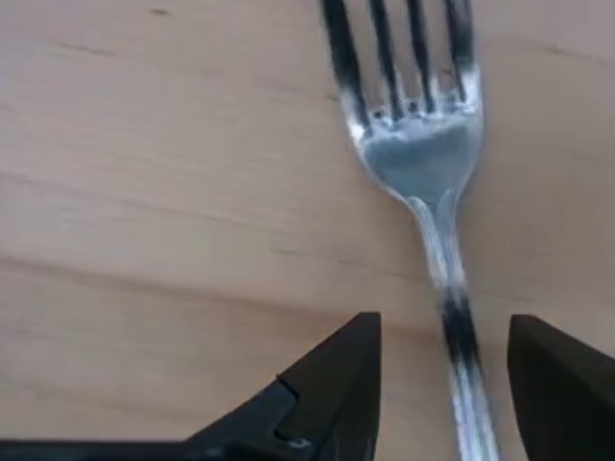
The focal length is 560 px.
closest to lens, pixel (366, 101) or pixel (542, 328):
Pixel (542, 328)
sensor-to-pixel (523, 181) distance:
0.109 m
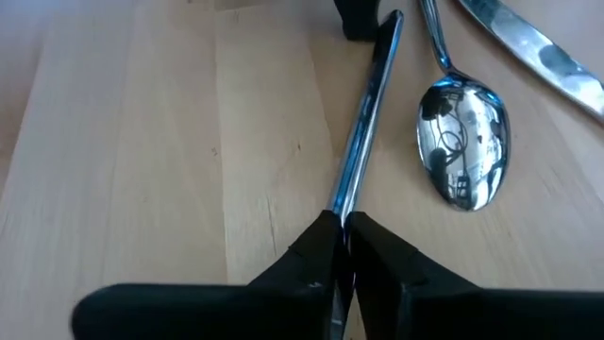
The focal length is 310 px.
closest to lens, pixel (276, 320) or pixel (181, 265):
Pixel (276, 320)
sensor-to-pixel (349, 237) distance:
0.101 m
